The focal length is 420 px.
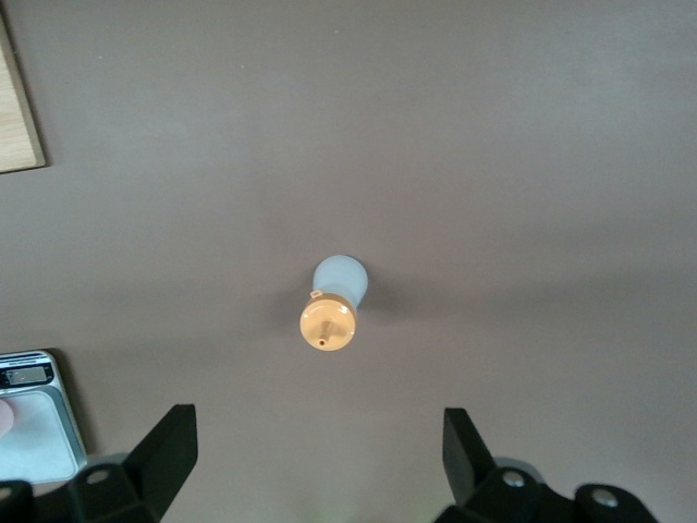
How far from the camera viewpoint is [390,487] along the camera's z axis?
62.9cm

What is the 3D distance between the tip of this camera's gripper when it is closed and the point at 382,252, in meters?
0.39

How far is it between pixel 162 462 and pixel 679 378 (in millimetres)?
673

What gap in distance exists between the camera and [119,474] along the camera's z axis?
4.15 inches

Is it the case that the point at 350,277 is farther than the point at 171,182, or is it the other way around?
the point at 171,182

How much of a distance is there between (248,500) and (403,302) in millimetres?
400

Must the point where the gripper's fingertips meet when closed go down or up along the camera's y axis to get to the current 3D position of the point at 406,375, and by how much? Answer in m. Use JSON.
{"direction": "down", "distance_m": 0.096}

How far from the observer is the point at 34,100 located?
525 millimetres

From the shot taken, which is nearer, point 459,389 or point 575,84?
point 575,84

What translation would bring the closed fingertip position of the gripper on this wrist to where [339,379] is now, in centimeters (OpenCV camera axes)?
(-0.6, 10.4, 42.8)

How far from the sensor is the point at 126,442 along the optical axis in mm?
637

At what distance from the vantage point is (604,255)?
531mm

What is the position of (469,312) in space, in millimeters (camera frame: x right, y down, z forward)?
(157, 65, 558)

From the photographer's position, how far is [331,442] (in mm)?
617

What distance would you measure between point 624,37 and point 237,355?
619 mm

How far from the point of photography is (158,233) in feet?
1.83

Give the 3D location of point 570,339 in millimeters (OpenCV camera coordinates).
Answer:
(292, 101, 559)

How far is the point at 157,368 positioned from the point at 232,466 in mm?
188

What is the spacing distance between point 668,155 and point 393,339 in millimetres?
403

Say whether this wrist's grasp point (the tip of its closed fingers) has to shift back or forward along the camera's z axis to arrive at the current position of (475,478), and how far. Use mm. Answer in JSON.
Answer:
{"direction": "back", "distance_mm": 50}

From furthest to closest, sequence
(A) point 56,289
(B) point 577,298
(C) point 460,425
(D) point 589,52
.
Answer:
(A) point 56,289
(B) point 577,298
(D) point 589,52
(C) point 460,425

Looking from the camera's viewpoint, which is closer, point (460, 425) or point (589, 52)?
point (460, 425)

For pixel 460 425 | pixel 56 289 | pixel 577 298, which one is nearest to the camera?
pixel 460 425

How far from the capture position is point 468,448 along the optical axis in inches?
4.74

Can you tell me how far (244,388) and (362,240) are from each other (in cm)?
27.5

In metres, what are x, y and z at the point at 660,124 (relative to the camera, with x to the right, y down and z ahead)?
(0.364, -0.163, 0.492)

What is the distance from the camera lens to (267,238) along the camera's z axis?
1.804 feet
